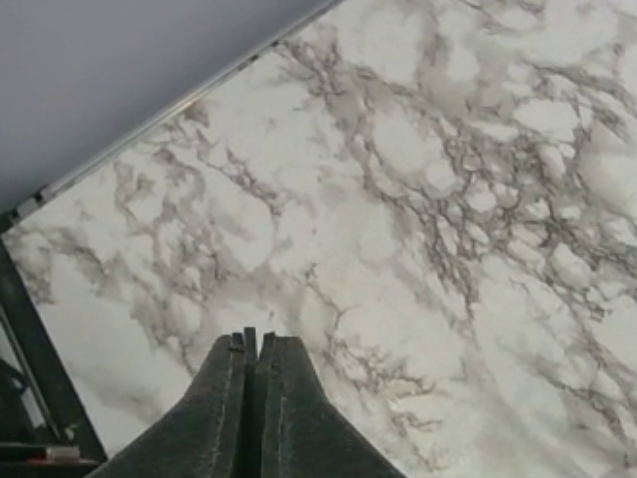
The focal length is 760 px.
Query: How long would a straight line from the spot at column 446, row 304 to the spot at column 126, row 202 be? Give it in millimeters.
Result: 325 millimetres
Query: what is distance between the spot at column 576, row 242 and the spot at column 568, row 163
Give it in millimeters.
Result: 75 millimetres
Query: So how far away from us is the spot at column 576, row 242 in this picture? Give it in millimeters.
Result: 577 millimetres
